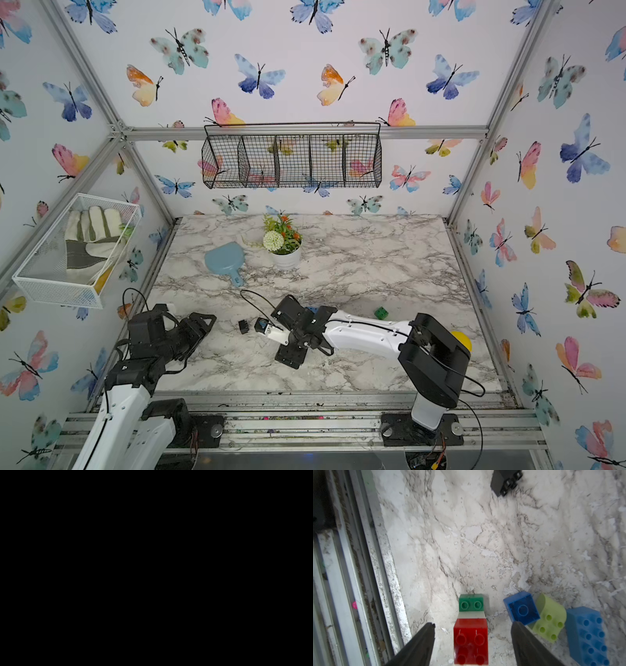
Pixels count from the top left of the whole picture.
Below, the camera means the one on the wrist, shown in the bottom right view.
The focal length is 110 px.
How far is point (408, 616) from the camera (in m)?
0.16
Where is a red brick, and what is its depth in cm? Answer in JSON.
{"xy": [470, 641], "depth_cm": 9.8}
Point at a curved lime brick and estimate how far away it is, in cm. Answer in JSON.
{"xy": [550, 618], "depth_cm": 13.6}
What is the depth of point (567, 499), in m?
0.16
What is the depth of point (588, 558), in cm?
15.9
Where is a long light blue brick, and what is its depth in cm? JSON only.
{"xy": [587, 636], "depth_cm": 13.8}
